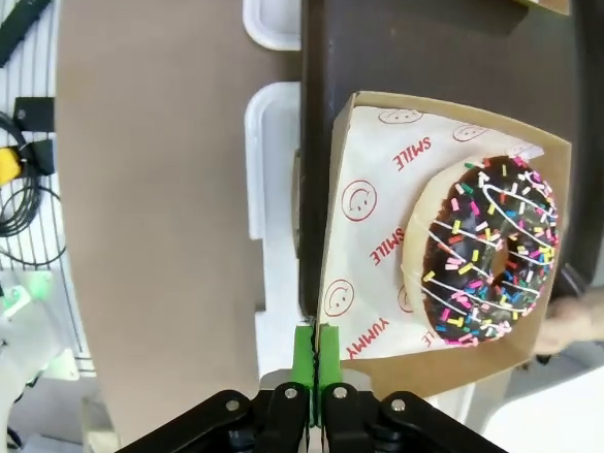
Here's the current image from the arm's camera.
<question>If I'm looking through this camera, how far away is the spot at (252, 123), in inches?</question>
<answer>16.0 inches</answer>
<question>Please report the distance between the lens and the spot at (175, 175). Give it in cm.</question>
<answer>43.1 centimetres</answer>
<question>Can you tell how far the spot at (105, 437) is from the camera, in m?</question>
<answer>1.309 metres</answer>
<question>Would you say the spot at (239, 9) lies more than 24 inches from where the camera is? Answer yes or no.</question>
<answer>no</answer>
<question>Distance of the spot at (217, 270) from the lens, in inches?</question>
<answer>18.4 inches</answer>
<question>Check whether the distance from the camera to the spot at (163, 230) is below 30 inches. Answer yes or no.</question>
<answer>yes</answer>
